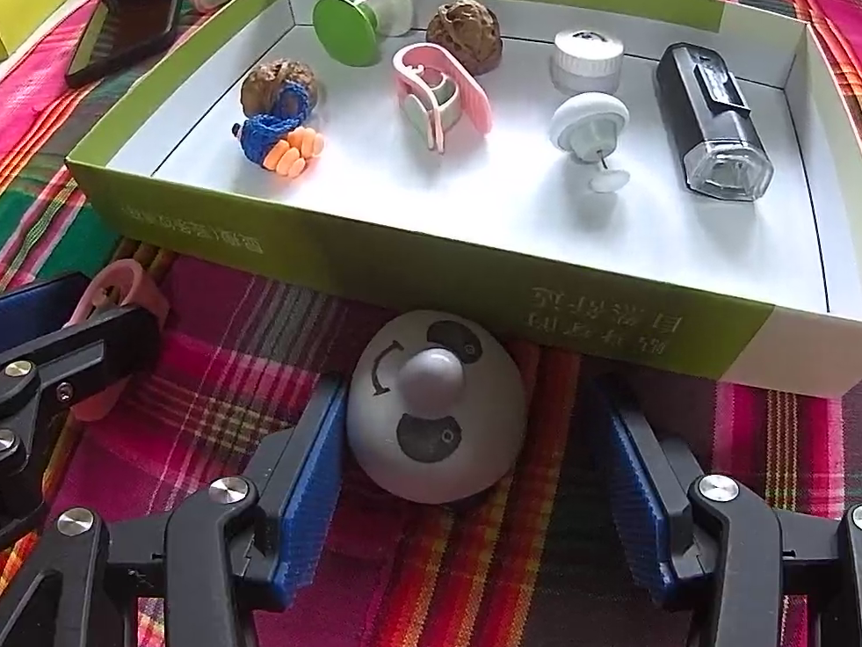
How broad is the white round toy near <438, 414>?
Roughly 3.8 centimeters
